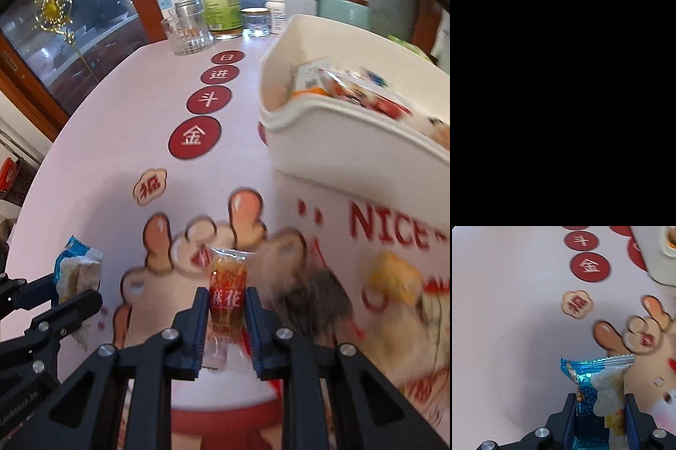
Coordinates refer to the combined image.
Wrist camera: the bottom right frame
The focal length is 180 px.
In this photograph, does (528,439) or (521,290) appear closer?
(528,439)

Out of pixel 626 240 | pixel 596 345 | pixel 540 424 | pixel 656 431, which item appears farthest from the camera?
pixel 626 240

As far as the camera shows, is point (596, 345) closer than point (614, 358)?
No

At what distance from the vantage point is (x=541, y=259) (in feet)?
0.791

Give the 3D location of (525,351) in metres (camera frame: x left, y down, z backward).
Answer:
(0.039, 0.013, -0.179)

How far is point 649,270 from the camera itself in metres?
0.215

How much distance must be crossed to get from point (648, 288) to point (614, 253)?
0.078 meters

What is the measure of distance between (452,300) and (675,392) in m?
0.301

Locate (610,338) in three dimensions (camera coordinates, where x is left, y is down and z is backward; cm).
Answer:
(-4.7, 0.0, -18.1)

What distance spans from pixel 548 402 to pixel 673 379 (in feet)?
0.416

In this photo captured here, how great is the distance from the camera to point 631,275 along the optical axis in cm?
22.2

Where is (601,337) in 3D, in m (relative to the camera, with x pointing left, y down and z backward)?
(-0.038, -0.001, -0.182)

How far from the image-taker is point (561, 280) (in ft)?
0.721

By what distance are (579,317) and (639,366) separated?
81 millimetres

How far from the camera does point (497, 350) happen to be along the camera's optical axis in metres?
0.182

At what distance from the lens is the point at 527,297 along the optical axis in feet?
0.689

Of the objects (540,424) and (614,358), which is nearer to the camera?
(614,358)

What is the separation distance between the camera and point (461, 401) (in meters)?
0.160

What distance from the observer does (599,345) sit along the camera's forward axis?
17.8 centimetres

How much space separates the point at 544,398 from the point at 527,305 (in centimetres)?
10.6

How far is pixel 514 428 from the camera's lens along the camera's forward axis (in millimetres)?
147

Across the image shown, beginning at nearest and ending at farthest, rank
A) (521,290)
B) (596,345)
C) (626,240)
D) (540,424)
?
(540,424) → (596,345) → (521,290) → (626,240)

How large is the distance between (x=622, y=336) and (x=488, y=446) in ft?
0.520
